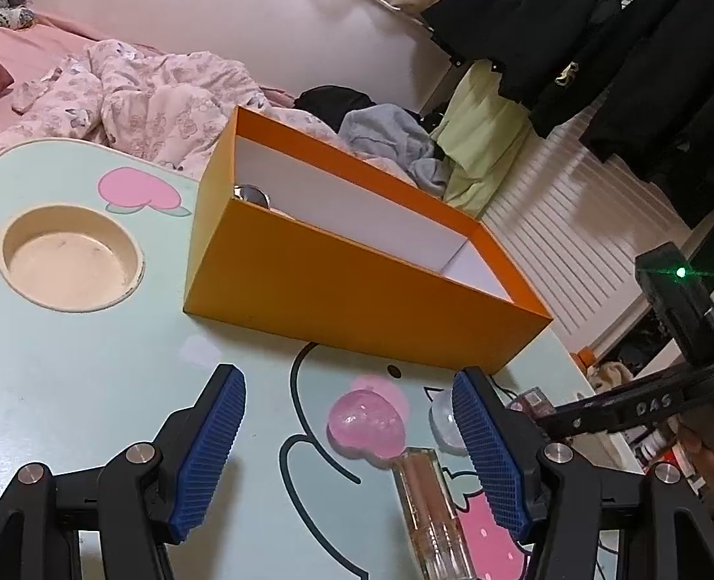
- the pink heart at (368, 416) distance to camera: 7 in
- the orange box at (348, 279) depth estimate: 8 in
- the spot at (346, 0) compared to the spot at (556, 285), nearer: The spot at (556, 285)
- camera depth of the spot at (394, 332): 9 in
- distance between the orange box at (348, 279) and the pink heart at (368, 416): 3 in
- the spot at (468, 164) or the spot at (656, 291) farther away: The spot at (468, 164)
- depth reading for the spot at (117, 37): 40 in
